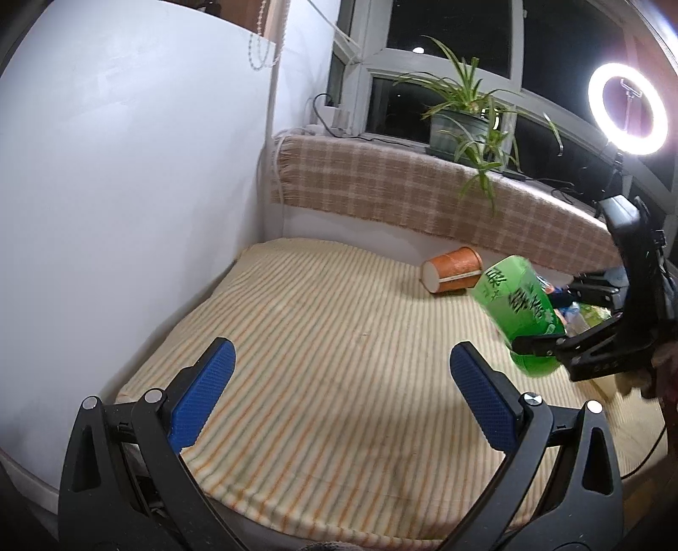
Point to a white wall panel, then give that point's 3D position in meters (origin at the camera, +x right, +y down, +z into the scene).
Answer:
[126,190], at (-0.225, -0.082, 0.198)

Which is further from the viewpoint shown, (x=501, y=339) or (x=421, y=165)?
(x=421, y=165)

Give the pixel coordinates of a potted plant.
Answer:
(461, 123)

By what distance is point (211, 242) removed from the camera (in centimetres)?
37.9

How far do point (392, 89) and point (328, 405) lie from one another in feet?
4.146

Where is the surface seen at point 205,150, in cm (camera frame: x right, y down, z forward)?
(-18.9, -16.5, 30.4)

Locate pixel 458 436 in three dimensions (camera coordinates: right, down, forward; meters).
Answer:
(0.111, 0.157, 0.188)

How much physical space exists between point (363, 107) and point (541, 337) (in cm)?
117.3

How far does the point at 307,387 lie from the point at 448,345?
0.596ft

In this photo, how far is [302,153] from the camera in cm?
44.5

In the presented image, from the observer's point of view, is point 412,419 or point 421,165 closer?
point 412,419

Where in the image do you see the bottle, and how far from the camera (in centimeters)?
(514, 309), 17.6 centimeters

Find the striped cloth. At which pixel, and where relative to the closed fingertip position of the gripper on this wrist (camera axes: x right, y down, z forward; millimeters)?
(318, 339), offset (-24, 45, 155)

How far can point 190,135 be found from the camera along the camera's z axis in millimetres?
265

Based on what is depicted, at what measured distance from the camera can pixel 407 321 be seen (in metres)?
0.332

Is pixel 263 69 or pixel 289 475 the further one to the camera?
pixel 263 69

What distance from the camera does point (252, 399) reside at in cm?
20.5

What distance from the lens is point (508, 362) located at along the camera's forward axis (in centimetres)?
27.3

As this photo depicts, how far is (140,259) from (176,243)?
6.8 centimetres

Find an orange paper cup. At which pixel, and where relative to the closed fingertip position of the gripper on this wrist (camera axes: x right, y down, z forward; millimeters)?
(452, 270), offset (172, -32, 240)

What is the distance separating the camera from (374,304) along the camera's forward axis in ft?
1.156

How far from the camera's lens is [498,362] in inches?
10.76

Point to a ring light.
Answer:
(626,110)
